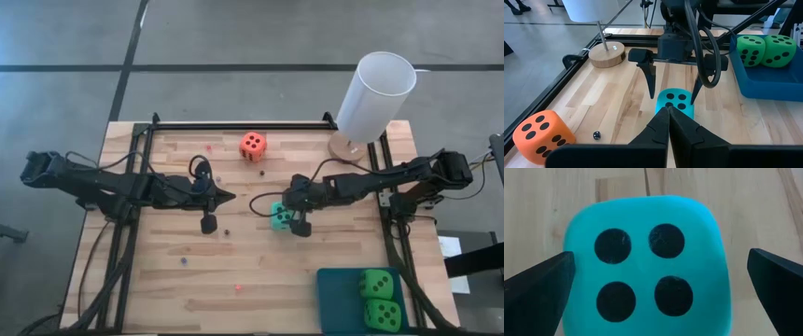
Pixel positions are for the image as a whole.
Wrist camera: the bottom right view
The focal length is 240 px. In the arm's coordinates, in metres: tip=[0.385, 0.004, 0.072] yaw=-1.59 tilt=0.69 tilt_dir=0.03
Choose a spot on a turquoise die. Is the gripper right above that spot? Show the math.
Turquoise die: pixel (647, 273)
Spot straight below the gripper: (667, 264)
Error right in the picture ≈ -0.009 m
Error up in the picture ≈ -0.004 m
Picture right, in the arm's axes = (cos(yaw), sin(yaw)) = (cos(-1.59), sin(-1.59)) = (-0.019, -1.000)
Picture up, in the arm's axes = (-sin(yaw), cos(yaw)) = (1.000, -0.019)
Move = error right * picture right + error up * picture up = -0.009 * (-0.019, -1.000) + (-0.004) * (1.000, -0.019) = (-0.004, 0.009) m
New position = tip + move = (0.385, 0.004) + (-0.004, 0.009) = (0.381, 0.013) m
Distance to move = sqrt((-0.004)^2 + 0.009^2) = 0.010 m
Lined up (within 0.02 m)? 0.010 < 0.02, so yes
